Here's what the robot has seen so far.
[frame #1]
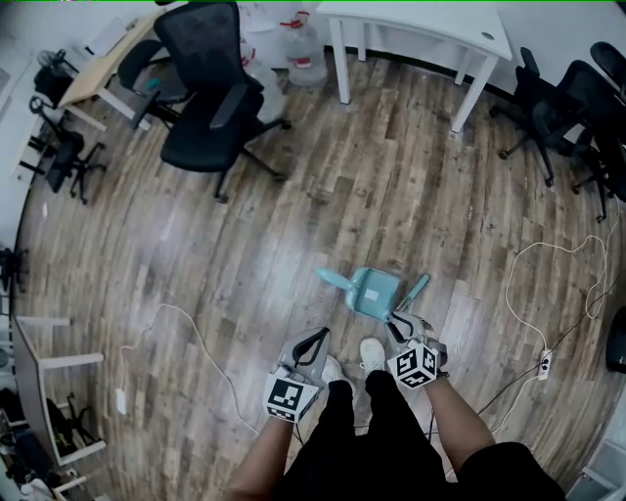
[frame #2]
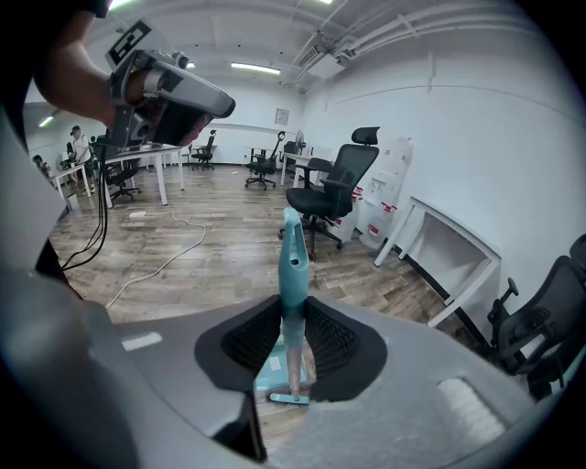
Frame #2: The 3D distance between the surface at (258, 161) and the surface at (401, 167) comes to 233cm.
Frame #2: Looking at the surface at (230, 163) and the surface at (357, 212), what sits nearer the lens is the surface at (357, 212).
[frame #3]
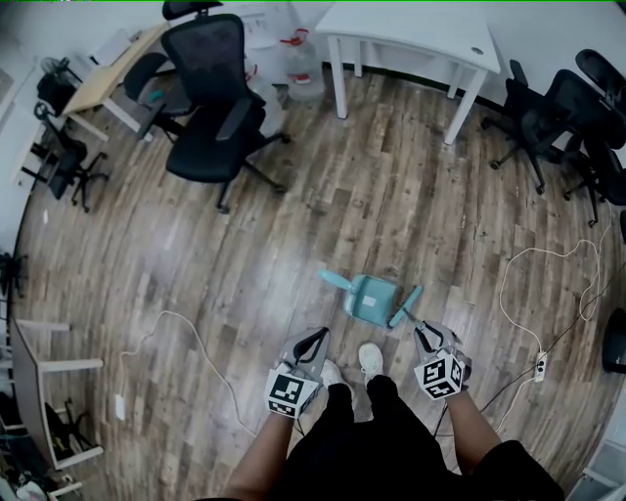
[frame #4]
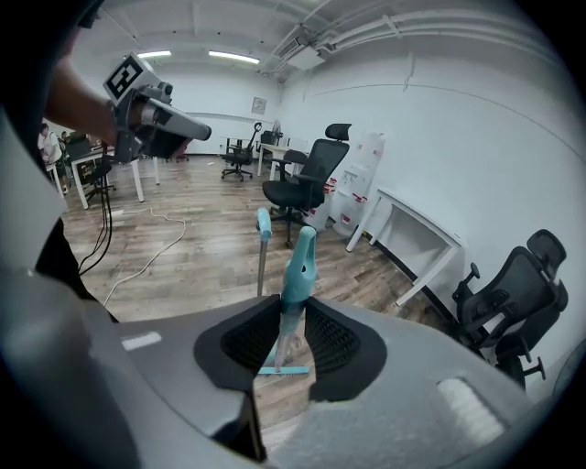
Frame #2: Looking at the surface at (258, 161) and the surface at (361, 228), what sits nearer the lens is the surface at (361, 228).
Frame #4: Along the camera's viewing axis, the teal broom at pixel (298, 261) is 10cm out.
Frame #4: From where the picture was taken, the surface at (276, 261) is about 117cm away.
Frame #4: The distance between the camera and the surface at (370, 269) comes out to 132cm.
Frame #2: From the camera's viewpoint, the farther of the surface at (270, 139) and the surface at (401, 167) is the surface at (270, 139).
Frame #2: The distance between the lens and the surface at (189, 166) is 381cm.
